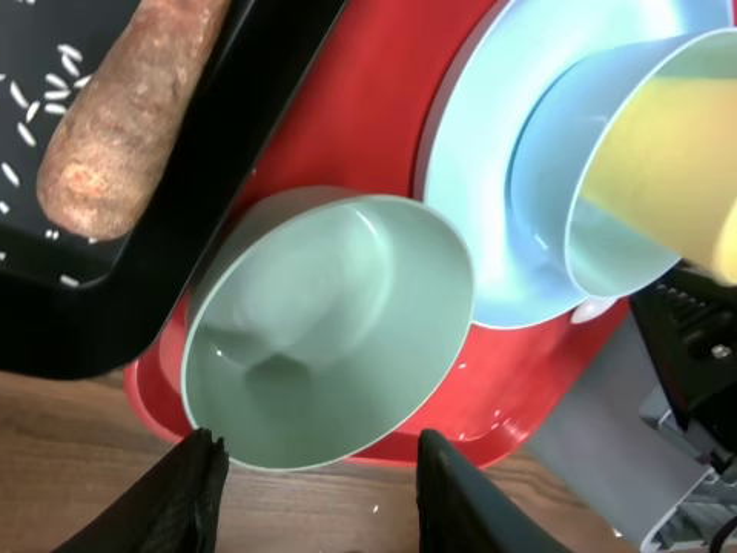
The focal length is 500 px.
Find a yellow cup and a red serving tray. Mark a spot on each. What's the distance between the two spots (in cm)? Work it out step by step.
Yellow cup: pixel (699, 171), depth ≈ 17.5 cm
Red serving tray: pixel (347, 135), depth ≈ 19.4 cm
Gap across the image ≈ 12.5 cm
Depth gap = 19.4 - 17.5 = 1.9 cm
Straight-line distance = √(gap across the image² + depth gap²) = √(12.5² + 1.9²) = 12.6 cm
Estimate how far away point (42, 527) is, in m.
0.226
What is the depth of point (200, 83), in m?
0.162
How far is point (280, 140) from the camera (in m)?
0.183
